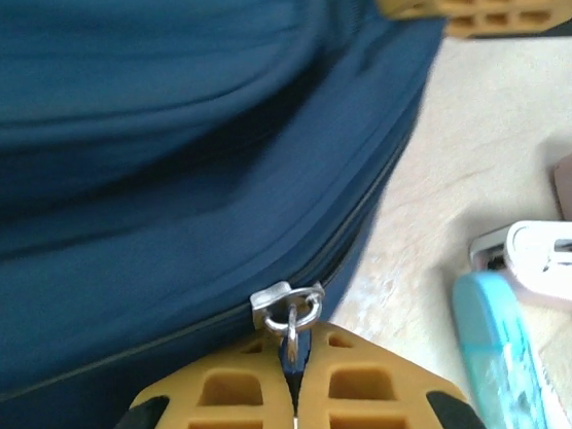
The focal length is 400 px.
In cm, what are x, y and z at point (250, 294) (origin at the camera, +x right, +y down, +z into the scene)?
(-0.7, 1.6, 8.3)

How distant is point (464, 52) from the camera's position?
252 mm

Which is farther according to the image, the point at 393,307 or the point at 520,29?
the point at 393,307

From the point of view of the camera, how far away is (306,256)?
0.09 metres

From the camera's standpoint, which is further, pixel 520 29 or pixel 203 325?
pixel 520 29

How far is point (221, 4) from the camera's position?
0.11 meters

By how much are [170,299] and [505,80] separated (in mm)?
261

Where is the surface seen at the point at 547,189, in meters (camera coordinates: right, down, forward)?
(0.154, -0.015, 0.232)

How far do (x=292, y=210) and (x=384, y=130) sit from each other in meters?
0.04

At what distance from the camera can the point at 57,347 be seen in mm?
77

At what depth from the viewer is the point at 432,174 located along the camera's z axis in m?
0.21

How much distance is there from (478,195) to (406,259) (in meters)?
0.06

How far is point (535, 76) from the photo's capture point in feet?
0.86

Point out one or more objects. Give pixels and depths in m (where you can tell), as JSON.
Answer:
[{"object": "light blue pen", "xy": [500, 357], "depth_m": 0.167}, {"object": "small silver zip ring", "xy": [291, 328]}]

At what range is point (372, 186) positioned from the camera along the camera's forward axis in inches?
4.16

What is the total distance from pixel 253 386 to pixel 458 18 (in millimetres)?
137

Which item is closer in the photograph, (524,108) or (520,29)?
(520,29)

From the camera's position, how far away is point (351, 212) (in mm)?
99
